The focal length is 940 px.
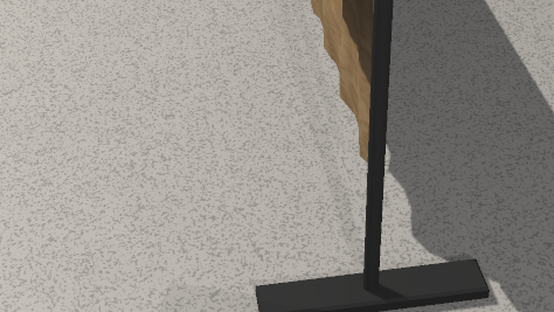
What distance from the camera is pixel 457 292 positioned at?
664 mm

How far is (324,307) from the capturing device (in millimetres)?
656

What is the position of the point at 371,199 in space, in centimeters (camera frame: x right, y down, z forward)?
(6.0, 2.7, 60.7)

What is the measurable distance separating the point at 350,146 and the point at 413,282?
16.5cm

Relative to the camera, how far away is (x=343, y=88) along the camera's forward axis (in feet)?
2.430

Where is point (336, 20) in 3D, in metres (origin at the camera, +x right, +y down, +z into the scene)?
(0.038, -0.088, 0.608)

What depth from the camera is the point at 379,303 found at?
0.659 metres

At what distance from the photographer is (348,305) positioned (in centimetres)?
65.8

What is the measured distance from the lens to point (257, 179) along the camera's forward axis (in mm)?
773

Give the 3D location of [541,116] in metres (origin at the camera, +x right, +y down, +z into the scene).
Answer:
(0.227, -0.034, 0.822)

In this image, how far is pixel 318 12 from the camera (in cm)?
83.7

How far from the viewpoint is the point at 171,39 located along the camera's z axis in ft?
3.057

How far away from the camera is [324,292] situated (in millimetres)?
666
